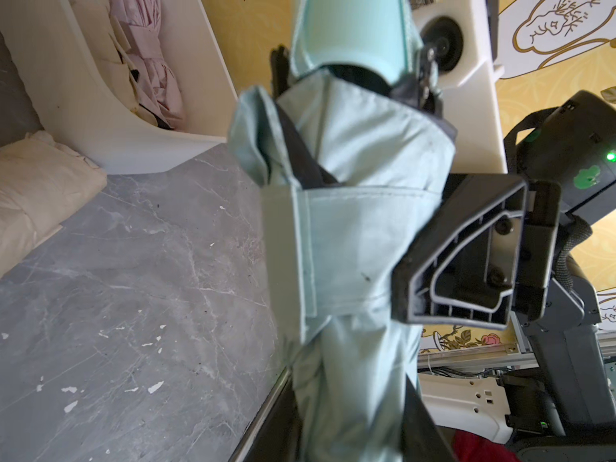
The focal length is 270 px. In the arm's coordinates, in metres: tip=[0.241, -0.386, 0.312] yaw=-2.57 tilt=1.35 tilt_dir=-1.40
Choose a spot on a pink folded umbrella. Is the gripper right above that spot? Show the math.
Pink folded umbrella: pixel (154, 63)
Where the gripper would land: (19, 422)
Gap right in the picture ~ -0.085 m (measured in the arm's xy plane; from this camera angle, the point appears right of the landing spot)
Gap up in the picture ~ 0.333 m
Picture right, in the arm's axes = (cos(yaw), sin(yaw)) = (cos(-2.57), sin(-2.57)) = (-0.841, -0.541)
Picture up, in the arm's axes = (-sin(yaw), cos(yaw)) = (0.541, -0.841)
Move = gap right * picture right + gap up * picture up = -0.085 * (-0.841, -0.541) + 0.333 * (0.541, -0.841) = (0.252, -0.234) m
Target = tip + move = (0.241, -0.386) + (0.252, -0.234) = (0.493, -0.620) m
Distance to move = sqrt(0.252**2 + (-0.234)**2) = 0.344 m
Lined up (within 0.02 m)? 0.344 >= 0.02, so no
